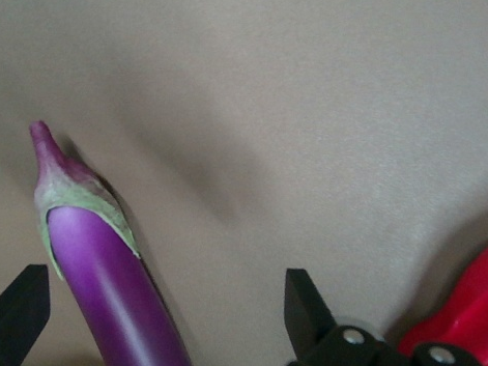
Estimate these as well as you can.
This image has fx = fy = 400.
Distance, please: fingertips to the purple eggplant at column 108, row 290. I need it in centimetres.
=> 3 cm
